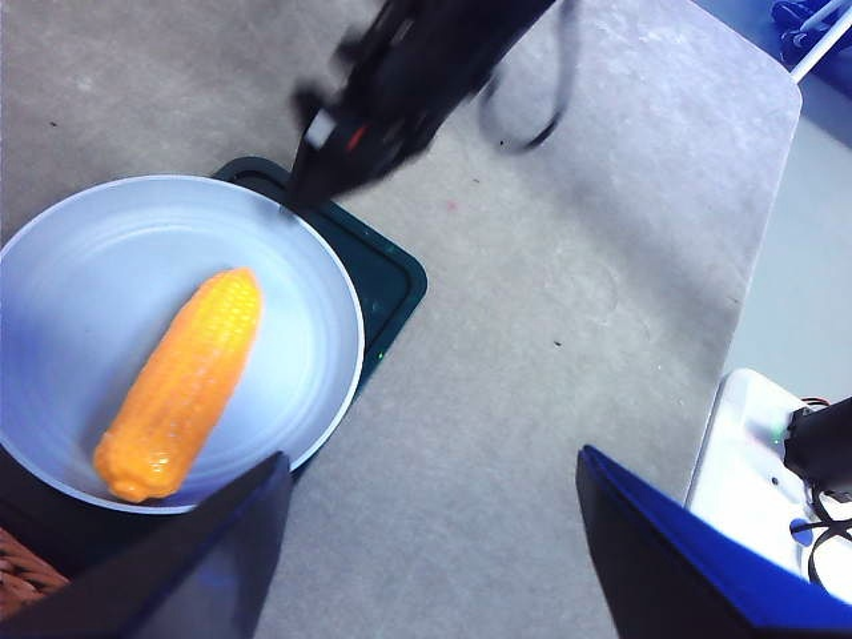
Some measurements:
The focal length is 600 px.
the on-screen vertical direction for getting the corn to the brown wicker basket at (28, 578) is down
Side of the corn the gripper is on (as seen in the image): right
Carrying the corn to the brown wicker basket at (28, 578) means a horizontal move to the left in the frame.
